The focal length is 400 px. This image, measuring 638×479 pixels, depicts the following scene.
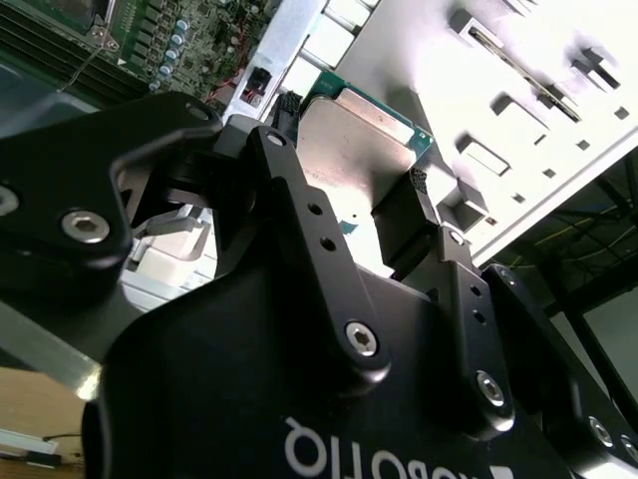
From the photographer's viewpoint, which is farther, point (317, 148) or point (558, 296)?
point (558, 296)

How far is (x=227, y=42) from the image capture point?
32.1cm

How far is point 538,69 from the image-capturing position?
33.9 cm

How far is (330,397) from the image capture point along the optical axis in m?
0.066

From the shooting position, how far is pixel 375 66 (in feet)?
1.130

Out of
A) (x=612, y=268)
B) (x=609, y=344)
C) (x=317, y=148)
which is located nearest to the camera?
(x=317, y=148)

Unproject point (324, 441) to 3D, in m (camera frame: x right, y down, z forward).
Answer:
(0.001, 0.031, 0.061)

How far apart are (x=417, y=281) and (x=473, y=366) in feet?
0.141

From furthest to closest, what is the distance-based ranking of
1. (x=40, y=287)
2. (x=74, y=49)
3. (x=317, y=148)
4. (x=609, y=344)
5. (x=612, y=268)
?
(x=612, y=268) > (x=609, y=344) > (x=74, y=49) > (x=317, y=148) > (x=40, y=287)

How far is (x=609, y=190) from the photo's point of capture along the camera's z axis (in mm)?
1196

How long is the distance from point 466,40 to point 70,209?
34.9 cm

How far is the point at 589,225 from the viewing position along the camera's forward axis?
1490 mm

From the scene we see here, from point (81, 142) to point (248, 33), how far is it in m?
0.278

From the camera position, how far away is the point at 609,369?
1.238m

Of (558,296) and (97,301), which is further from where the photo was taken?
(558,296)

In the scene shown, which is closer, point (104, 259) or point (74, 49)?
point (104, 259)

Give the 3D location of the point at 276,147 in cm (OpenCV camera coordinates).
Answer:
(-1.1, -2.5, 11.1)

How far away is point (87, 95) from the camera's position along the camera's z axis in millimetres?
350

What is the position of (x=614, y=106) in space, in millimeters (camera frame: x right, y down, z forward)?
(281, -124, 368)

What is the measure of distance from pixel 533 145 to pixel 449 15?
0.154 meters

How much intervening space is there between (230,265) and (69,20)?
1.071 feet

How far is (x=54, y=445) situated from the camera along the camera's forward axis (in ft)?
4.076

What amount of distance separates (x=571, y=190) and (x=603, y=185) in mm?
1012
